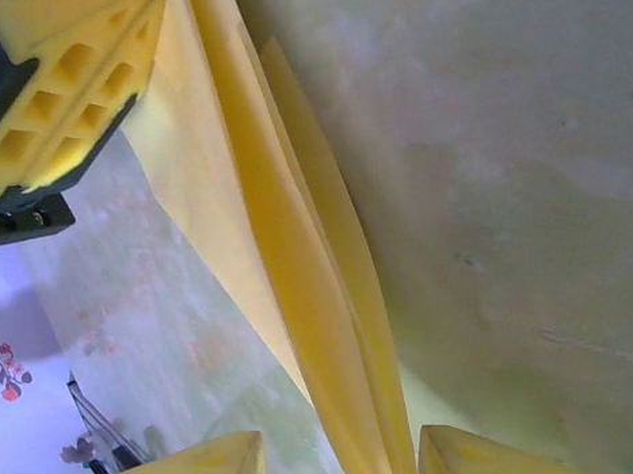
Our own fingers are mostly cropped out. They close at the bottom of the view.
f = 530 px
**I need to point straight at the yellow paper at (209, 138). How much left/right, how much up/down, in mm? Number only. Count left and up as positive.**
+28, +46

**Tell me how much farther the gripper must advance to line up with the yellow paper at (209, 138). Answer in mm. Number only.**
42

